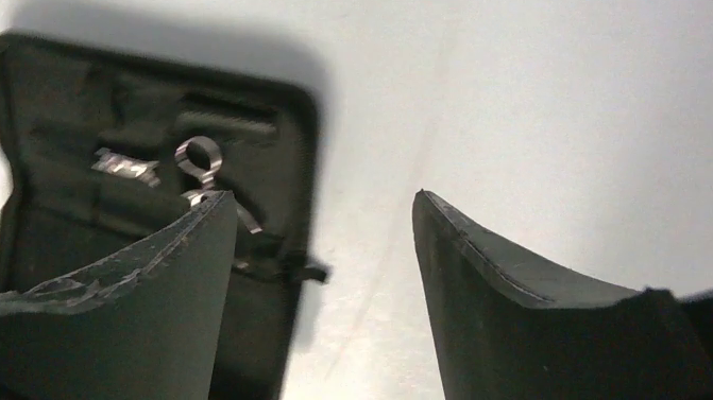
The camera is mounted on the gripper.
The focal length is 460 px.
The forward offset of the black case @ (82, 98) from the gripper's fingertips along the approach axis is 11.4cm.
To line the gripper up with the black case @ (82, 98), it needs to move 14.6cm to the left.
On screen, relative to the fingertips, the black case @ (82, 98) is higher.
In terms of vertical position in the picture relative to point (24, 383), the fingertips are further up.
